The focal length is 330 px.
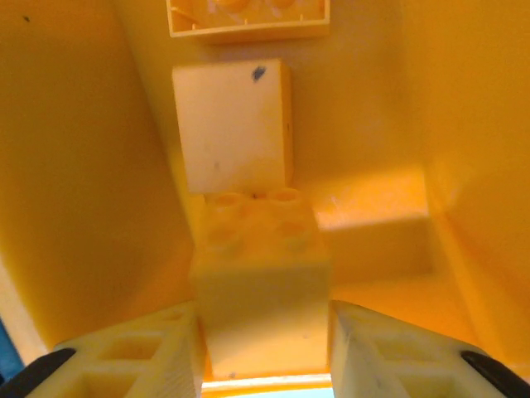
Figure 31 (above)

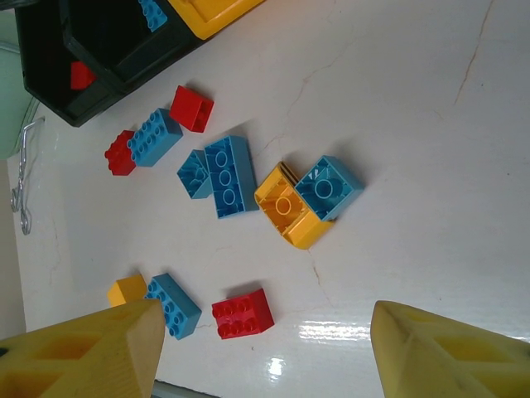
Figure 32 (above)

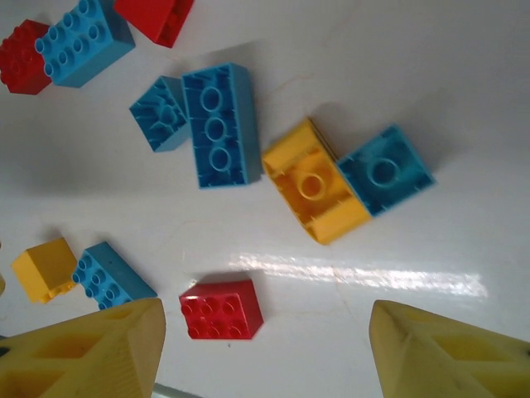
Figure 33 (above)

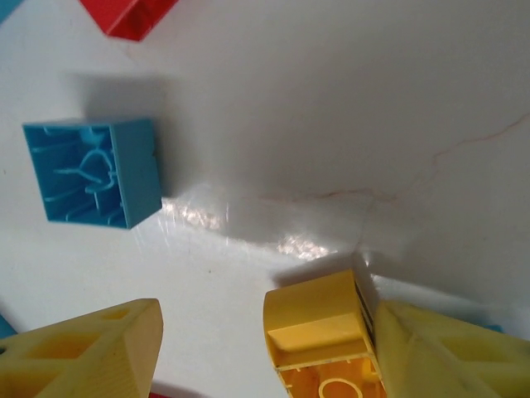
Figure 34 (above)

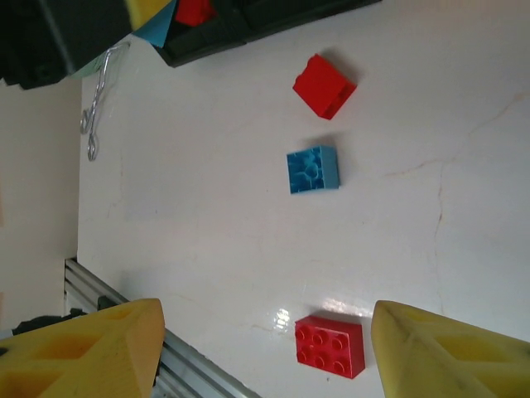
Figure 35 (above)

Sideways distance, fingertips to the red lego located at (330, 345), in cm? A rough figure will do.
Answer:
right 5cm
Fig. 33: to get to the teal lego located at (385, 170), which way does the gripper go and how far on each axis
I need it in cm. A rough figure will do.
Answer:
right 5cm / up 2cm / forward 7cm
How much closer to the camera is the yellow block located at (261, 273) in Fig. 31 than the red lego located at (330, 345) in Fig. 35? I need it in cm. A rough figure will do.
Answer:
16cm
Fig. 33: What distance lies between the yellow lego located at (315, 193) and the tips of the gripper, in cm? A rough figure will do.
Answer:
approx. 8cm
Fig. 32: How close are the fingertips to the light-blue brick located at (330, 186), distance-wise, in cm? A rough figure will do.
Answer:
approx. 13cm
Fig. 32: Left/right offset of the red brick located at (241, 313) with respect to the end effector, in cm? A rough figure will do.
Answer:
left 2cm
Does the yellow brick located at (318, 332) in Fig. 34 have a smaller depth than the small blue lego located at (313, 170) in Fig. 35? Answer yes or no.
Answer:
yes
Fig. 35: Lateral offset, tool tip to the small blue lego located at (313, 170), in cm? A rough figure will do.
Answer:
right 3cm
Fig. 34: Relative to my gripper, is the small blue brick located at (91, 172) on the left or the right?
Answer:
left
